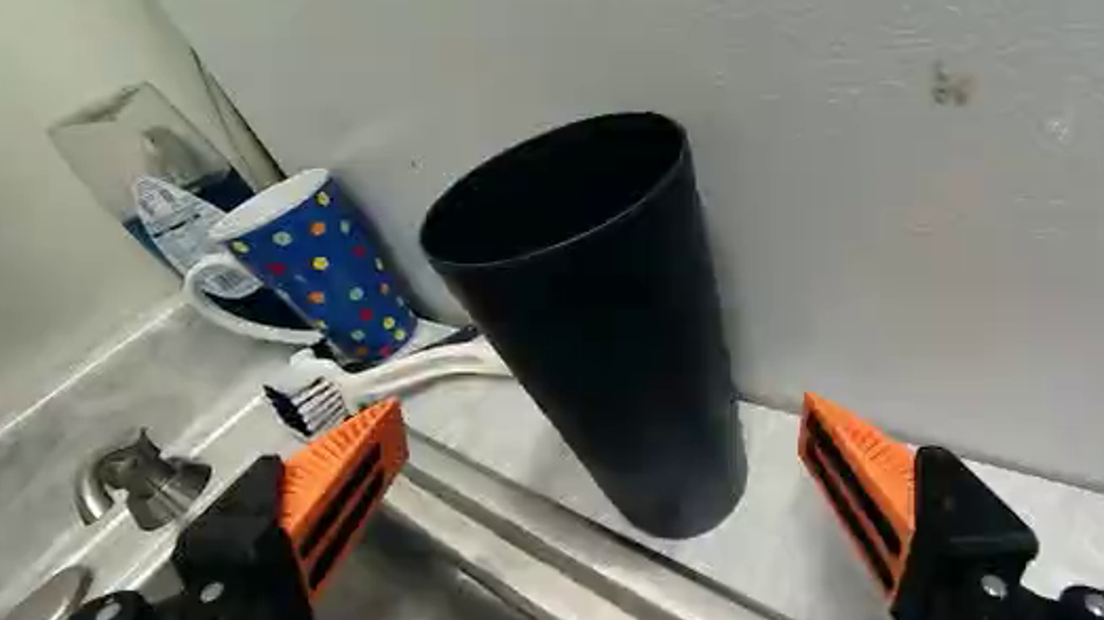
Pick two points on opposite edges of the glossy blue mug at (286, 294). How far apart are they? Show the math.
Physical span ~ 12.3 cm
Edges: (228, 328), (375, 244)
Apparent span = sqrt((375 - 228)**2 + (328 - 244)**2) = 169 px
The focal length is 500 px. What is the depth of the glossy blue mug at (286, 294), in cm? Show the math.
Distance from the camera = focal length * physical span / apparent span = 500 * 12.3 / 169 = 36.4 cm
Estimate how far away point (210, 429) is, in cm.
42.1
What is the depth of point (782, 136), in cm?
17.2
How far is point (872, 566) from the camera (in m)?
0.135
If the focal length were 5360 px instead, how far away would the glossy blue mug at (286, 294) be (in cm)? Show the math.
Distance from the camera = focal length * physical span / apparent span = 5360 * 12.3 / 169 = 390.1 cm
